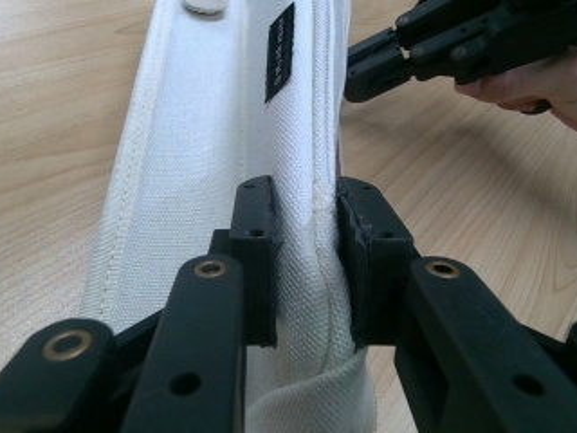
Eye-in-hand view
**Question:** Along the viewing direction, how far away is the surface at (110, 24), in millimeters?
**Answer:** 221 millimeters, roughly.

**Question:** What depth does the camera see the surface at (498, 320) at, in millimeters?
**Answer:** It's roughly 63 millimeters from the lens.

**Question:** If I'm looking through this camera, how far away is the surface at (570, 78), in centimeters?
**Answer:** It's 20.5 centimeters away.

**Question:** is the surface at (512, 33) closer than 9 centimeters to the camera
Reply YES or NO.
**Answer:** NO

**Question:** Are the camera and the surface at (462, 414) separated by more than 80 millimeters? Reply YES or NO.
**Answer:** NO

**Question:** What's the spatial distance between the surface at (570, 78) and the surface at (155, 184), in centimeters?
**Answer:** 21.7 centimeters

